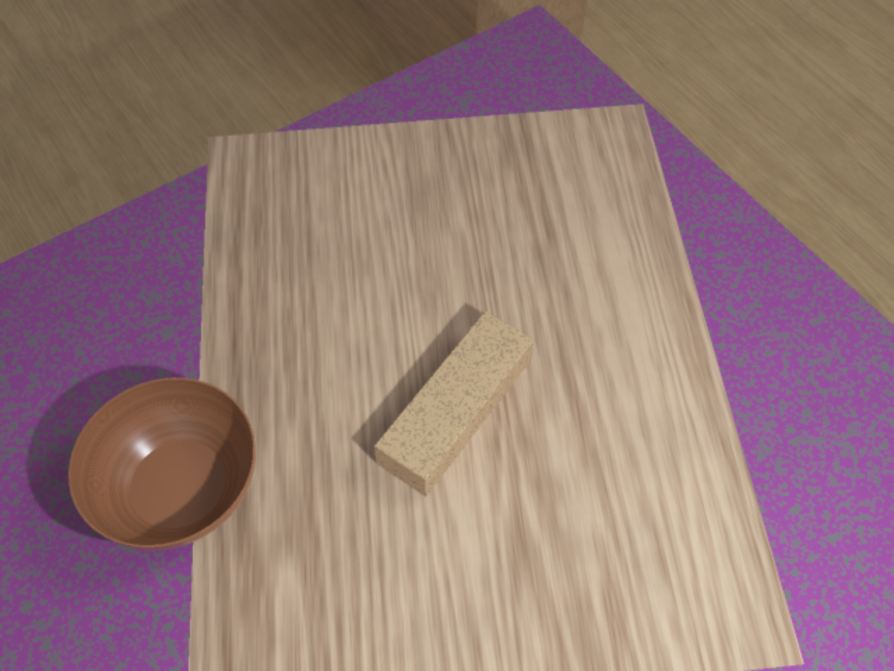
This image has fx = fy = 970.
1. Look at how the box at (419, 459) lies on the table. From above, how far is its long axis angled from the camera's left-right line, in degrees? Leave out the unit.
55
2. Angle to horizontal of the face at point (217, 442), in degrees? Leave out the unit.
41
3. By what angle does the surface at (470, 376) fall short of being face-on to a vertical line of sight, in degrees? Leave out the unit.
0
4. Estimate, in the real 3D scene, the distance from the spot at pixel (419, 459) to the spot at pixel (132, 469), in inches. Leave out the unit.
9.0
